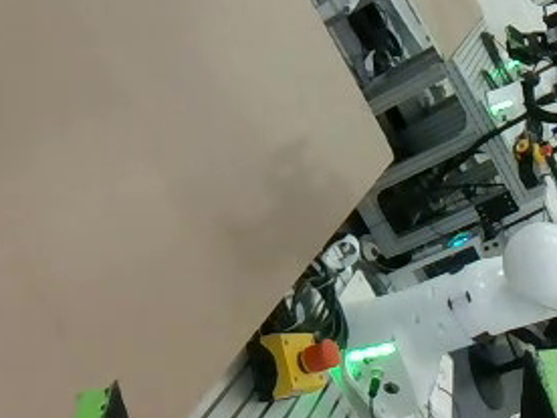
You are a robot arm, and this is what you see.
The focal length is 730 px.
In camera coordinates, pixel column 392, row 91 has a depth of 3.02 m.
The 3D distance between pixel column 533, row 164 and pixel column 521, row 166 comes to 0.05 m.
The picture puts pixel column 533, row 164 at a depth of 2.80 m.
